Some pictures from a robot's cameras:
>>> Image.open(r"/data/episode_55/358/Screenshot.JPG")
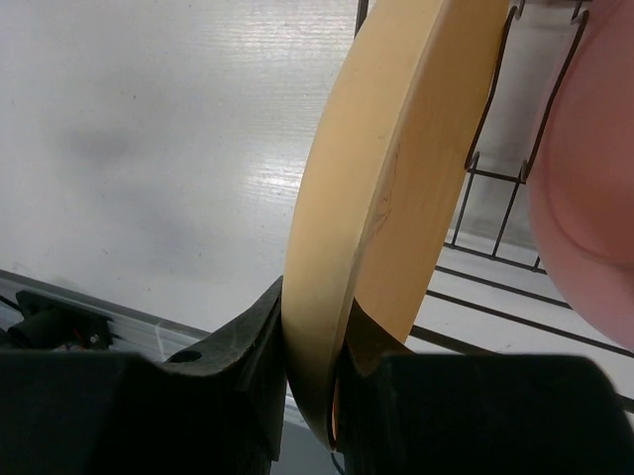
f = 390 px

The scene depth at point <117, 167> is 44.6cm.
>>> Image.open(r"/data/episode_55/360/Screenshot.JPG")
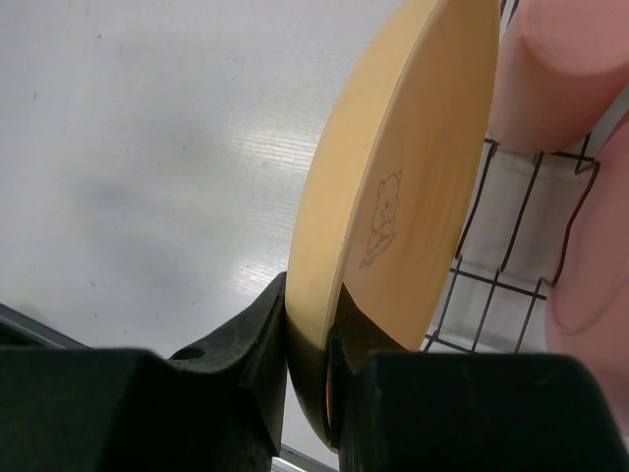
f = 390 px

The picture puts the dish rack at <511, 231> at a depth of 32.2cm.
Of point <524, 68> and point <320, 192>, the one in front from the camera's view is point <320, 192>.
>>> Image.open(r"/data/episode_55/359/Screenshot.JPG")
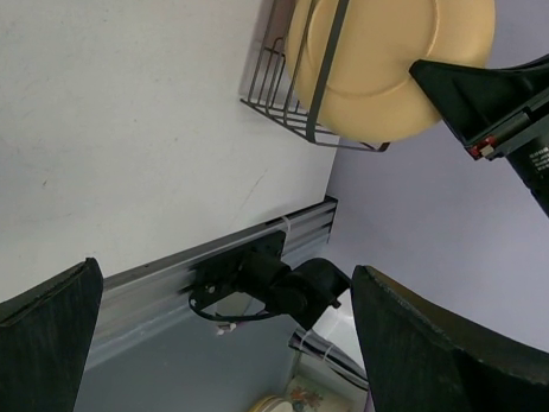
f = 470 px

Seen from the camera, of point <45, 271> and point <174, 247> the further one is point <174, 247>.
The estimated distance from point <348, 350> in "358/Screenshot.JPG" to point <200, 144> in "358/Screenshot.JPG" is 35.4cm.
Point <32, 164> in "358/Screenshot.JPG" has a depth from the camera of 50.6cm.
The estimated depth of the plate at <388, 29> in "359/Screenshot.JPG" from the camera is 42.5cm.
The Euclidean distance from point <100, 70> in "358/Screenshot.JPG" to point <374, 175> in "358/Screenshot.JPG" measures 44.3cm.
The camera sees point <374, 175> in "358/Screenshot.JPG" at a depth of 7.0cm.
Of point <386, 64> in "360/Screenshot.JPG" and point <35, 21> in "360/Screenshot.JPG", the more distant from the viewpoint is point <35, 21> in "360/Screenshot.JPG".
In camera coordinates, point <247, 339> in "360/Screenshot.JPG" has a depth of 8.4cm.
